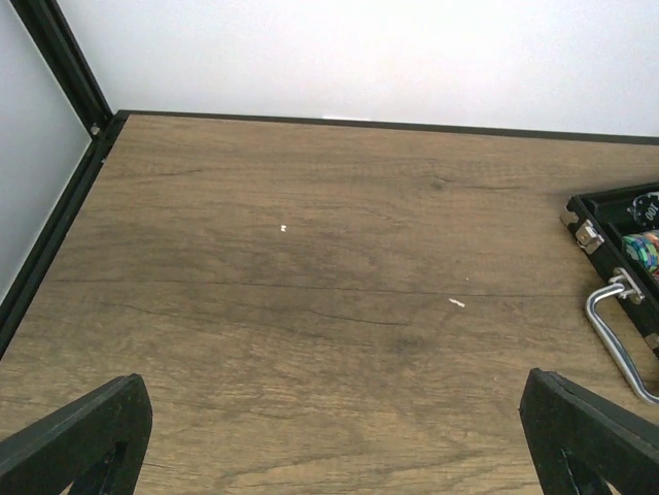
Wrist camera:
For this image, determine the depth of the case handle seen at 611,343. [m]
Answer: The case handle seen at 611,343 has a depth from the camera of 0.341 metres.
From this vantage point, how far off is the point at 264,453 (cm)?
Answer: The point at 264,453 has a depth from the camera of 29.4 centimetres.
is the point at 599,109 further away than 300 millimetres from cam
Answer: yes
